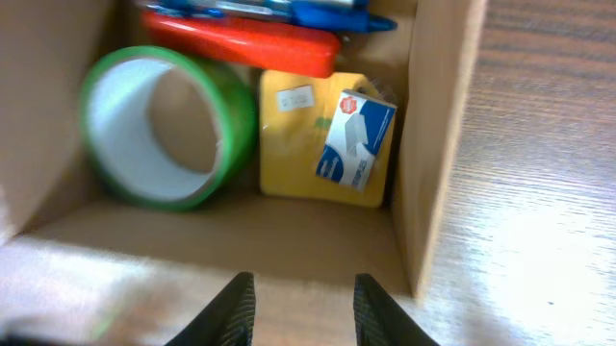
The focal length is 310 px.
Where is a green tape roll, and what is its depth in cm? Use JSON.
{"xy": [141, 173], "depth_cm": 19.8}
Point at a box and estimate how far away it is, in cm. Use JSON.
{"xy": [92, 250], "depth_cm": 14.3}
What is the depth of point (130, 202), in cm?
18.8
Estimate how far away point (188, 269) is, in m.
0.135
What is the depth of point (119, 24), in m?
0.196
